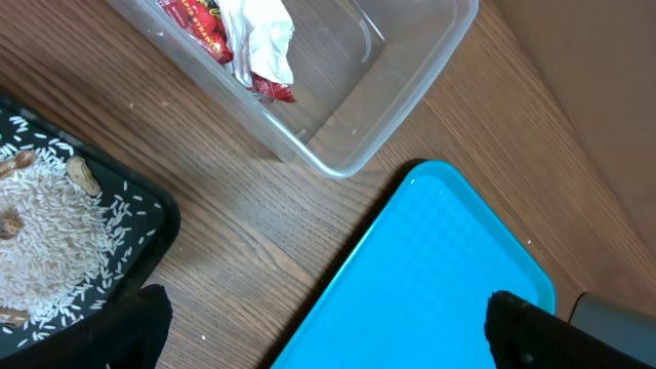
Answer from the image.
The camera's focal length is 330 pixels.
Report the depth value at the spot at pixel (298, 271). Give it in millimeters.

293 mm

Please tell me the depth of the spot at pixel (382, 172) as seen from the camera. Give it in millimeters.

328 mm

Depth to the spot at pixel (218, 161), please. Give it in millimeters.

262 mm

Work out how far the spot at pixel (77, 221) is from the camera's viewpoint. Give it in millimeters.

218 mm

